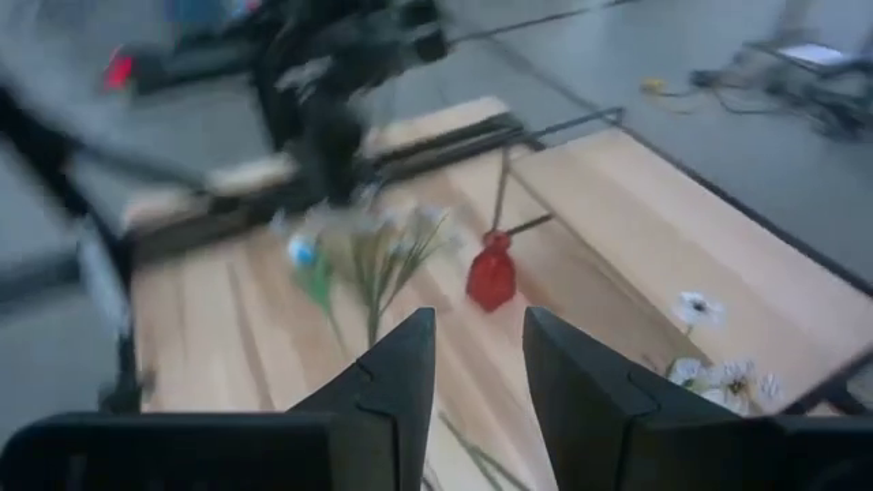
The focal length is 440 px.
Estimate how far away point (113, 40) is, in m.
1.073
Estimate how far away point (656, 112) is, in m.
2.610
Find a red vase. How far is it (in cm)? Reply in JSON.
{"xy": [489, 278], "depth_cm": 58.0}
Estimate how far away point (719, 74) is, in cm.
286.6
